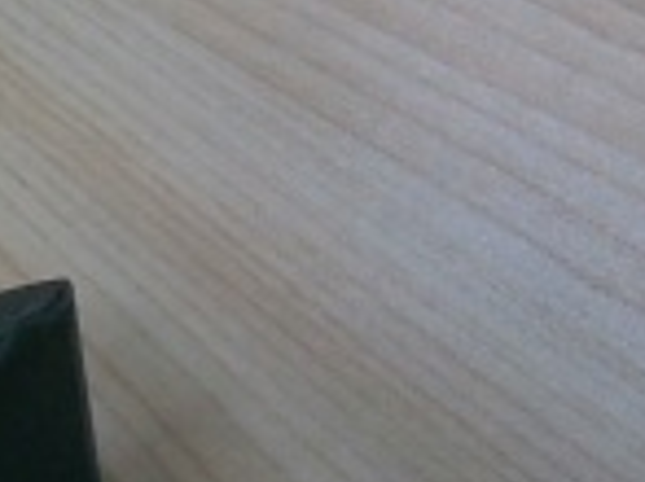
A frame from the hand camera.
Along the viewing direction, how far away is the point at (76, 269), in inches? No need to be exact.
about 5 in

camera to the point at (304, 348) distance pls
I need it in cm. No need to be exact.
about 11 cm

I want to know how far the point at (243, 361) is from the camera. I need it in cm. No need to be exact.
about 11 cm

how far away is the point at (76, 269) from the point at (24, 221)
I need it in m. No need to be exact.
about 0.01 m

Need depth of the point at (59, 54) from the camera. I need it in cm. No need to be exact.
about 13 cm

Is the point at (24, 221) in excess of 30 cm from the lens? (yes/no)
no

